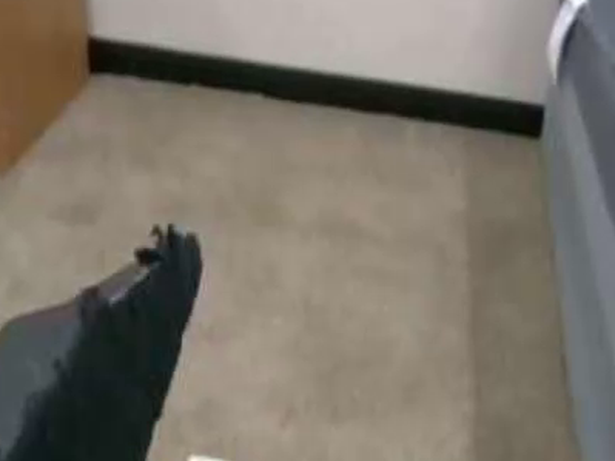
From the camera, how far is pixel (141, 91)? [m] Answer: 1.413 m
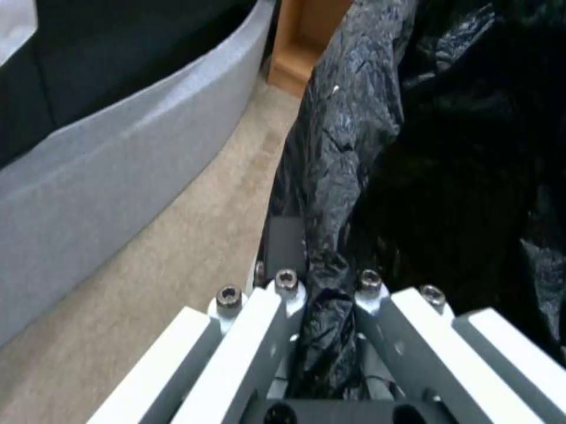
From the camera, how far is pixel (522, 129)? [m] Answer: 0.187 m
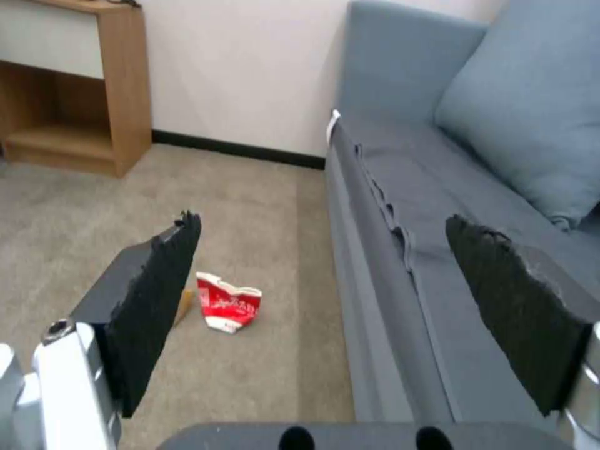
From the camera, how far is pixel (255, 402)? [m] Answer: 0.638 m
